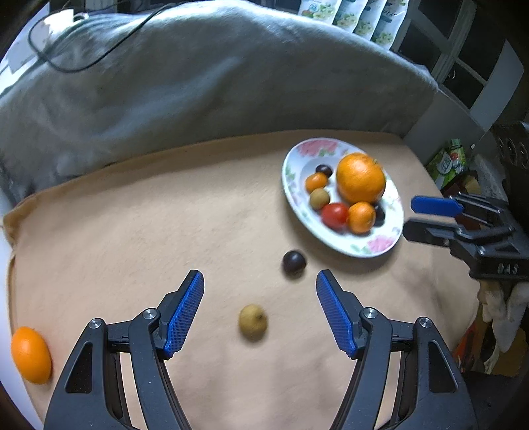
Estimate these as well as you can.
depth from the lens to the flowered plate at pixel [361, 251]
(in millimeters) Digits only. 195
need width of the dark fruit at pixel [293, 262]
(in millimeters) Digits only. 24
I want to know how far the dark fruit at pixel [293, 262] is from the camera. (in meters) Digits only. 0.192
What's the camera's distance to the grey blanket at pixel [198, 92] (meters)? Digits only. 0.176
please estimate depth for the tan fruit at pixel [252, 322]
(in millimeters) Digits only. 155
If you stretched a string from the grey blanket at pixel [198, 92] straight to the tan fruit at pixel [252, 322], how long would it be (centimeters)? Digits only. 22.8
